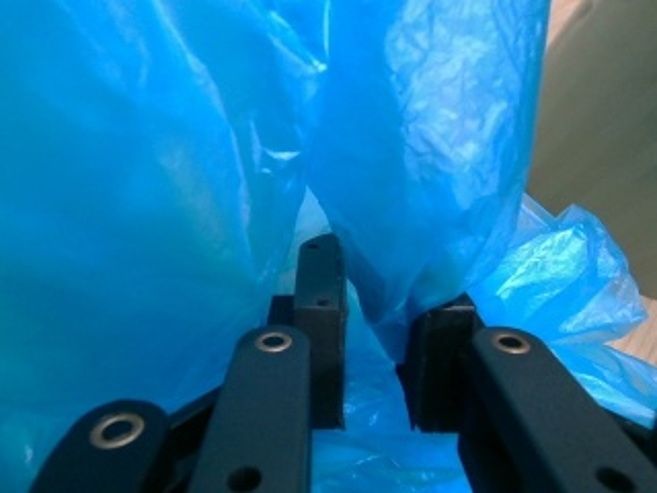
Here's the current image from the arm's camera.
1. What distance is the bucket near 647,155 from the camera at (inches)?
8 inches.
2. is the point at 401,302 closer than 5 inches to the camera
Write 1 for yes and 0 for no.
1
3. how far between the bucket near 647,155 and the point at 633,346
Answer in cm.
It comes to 9 centimeters.
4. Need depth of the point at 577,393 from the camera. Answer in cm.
Depth: 6 centimeters.
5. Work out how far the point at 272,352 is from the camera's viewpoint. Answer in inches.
That's 3 inches.
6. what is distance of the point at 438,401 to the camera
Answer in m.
Depth: 0.08 meters.
